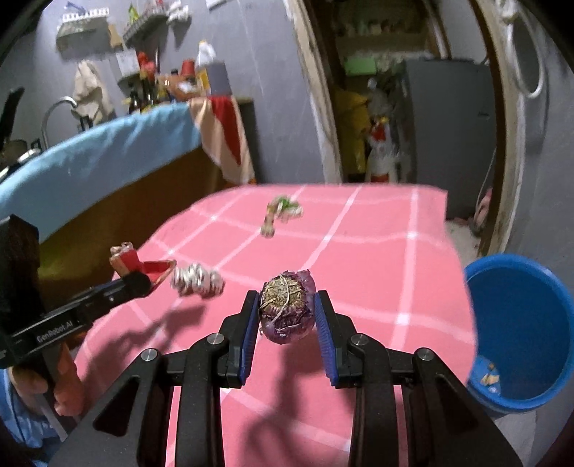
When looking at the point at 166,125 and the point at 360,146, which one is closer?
the point at 166,125

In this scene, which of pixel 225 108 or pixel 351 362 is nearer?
pixel 351 362

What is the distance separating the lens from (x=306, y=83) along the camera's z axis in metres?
0.596

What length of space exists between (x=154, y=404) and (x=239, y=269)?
0.684 ft

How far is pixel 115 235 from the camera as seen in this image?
0.314 m

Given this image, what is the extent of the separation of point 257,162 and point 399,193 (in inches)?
24.33

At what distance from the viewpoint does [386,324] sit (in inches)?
5.71

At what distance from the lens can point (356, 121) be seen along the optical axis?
1381 millimetres

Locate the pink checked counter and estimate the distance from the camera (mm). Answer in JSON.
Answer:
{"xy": [377, 280], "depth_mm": 183}

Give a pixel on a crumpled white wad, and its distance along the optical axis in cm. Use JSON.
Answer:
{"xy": [197, 282], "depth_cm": 20.3}

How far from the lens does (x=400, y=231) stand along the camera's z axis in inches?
8.96

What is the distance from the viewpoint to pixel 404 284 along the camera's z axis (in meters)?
0.167

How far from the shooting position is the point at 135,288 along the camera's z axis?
0.141m

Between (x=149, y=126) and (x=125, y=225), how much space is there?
0.664 feet

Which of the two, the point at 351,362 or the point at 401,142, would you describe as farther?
the point at 401,142

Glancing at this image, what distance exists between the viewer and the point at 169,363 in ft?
0.199

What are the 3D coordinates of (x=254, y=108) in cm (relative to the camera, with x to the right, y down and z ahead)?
(-11.4, -44.4, 69.8)

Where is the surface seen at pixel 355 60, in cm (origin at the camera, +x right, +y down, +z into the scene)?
(53.0, -133.4, 127.1)

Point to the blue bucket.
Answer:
(521, 324)

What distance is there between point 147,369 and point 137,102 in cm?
96.8
